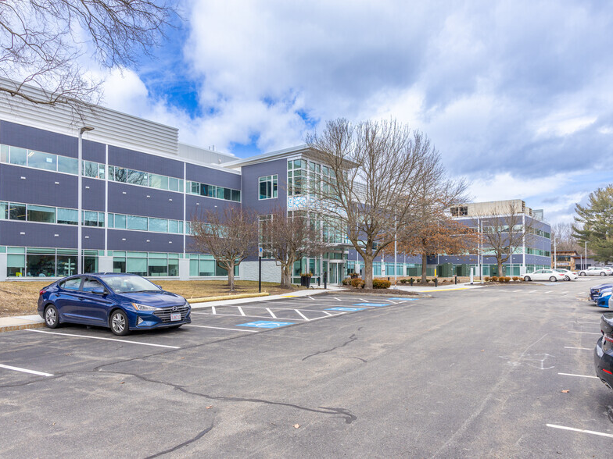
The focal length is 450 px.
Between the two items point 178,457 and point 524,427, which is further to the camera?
point 524,427

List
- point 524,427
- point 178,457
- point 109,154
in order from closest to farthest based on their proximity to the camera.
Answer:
point 178,457 → point 524,427 → point 109,154

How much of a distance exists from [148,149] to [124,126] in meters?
7.00

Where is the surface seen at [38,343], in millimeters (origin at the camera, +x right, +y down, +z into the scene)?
(-6017, 2574, 10111)

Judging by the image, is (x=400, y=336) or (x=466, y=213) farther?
(x=466, y=213)

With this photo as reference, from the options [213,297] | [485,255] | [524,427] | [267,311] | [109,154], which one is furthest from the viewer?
[485,255]

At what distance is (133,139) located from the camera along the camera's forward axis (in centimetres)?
4632

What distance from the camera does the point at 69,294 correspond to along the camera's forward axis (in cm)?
1221

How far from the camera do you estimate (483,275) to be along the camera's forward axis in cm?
6748

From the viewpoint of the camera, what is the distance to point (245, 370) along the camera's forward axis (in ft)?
24.6

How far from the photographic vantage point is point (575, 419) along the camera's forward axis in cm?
516

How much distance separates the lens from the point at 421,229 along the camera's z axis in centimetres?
2824

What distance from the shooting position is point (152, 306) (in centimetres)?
1104

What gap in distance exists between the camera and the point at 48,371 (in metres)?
7.40

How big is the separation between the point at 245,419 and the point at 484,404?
2.96 metres

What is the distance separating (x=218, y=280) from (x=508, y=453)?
4230 cm

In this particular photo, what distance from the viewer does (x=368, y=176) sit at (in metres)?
28.4

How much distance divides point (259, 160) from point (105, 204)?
15283 mm

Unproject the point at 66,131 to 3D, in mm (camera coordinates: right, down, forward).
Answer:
(-18928, -7725, 35460)

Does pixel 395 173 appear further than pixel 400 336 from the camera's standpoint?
Yes

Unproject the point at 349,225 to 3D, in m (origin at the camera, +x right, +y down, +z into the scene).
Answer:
(2.69, -0.27, 28.22)

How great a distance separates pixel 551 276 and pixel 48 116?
55.5 meters

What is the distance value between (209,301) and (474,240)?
31.3 meters
